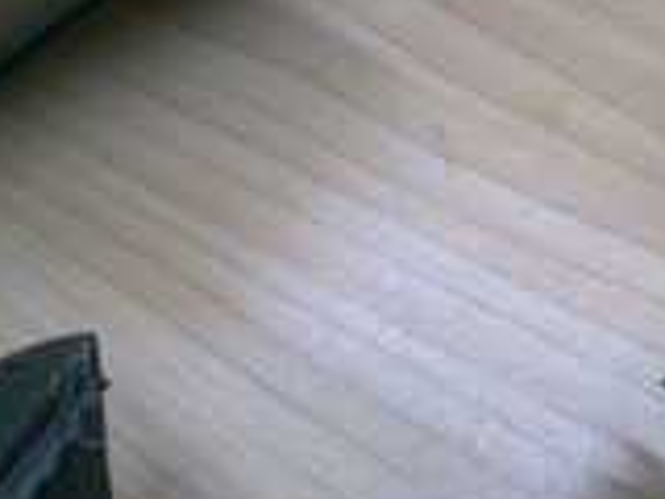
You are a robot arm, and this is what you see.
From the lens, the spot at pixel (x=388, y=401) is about 0.111 m away.
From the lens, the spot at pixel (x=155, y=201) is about 0.129 m away.
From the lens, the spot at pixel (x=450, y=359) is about 0.115 m away.
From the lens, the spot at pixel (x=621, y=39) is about 0.148 m away.
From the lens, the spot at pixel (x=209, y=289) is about 0.121 m away.
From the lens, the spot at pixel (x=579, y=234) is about 0.126 m away.
